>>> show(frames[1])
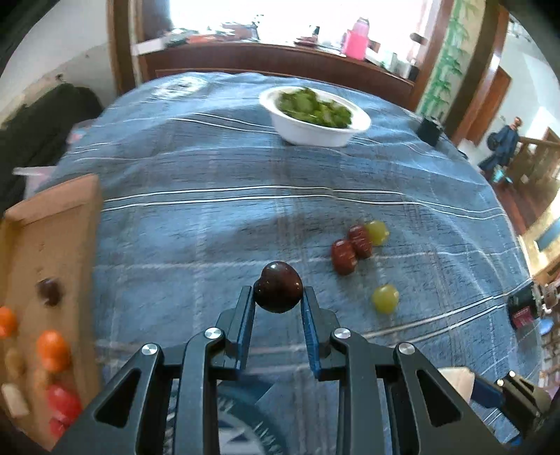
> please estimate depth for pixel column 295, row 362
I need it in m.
0.132
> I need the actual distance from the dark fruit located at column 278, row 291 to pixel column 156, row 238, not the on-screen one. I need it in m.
0.130
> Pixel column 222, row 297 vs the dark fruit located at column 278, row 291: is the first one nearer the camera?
no
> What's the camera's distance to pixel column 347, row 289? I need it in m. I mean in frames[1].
0.167
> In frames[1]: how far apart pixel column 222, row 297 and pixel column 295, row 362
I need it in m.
0.071
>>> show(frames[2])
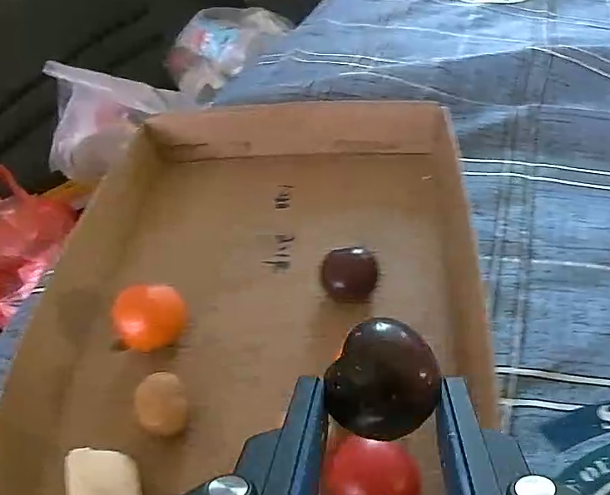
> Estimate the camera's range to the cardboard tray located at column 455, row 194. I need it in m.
0.257
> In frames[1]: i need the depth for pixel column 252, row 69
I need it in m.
0.590
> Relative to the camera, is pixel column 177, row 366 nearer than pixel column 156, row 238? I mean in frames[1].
yes
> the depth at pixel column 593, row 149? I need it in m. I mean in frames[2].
0.301
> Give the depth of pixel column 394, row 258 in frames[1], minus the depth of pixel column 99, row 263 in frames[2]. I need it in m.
-0.092
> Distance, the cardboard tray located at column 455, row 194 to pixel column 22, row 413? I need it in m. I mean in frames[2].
0.241
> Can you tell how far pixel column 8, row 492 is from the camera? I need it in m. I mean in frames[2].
0.182
